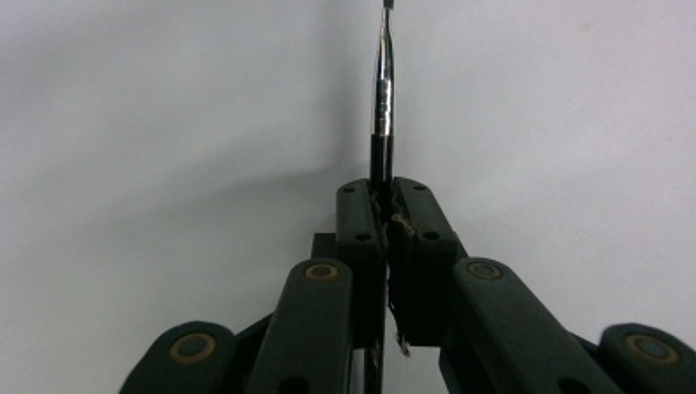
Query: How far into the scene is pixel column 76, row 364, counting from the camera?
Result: 0.126 meters.
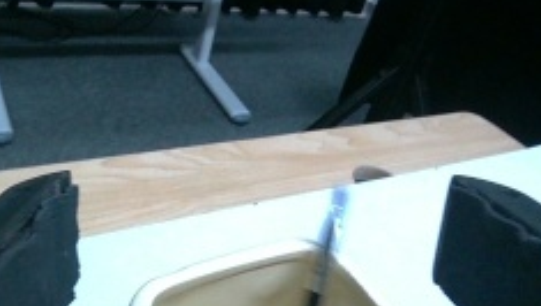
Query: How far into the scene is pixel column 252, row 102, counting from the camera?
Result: 1.766 meters.
